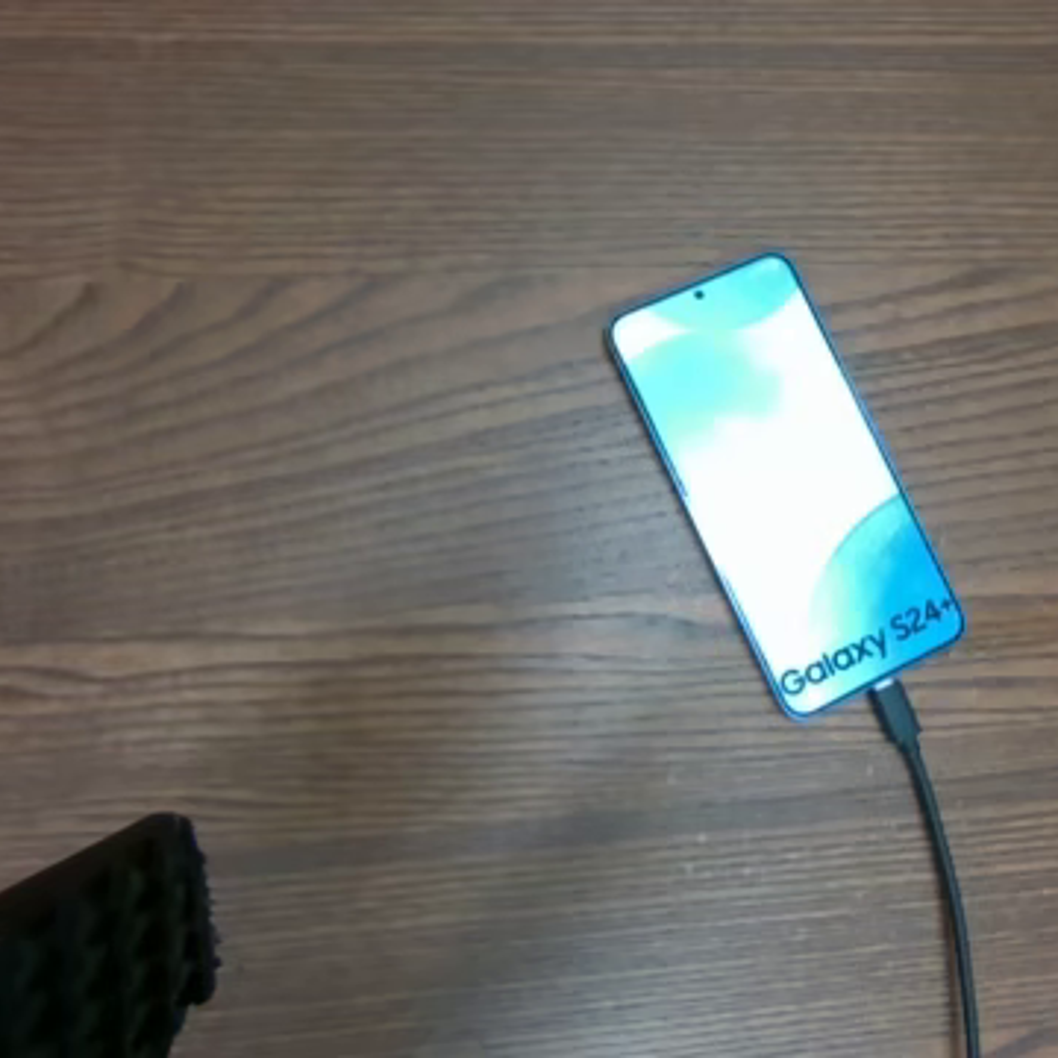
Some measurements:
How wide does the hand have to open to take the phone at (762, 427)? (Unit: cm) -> Best guess: 7.5 centimetres.
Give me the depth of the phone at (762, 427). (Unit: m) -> 0.343 metres, roughly.
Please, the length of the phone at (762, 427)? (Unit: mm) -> Best guess, 156 millimetres.
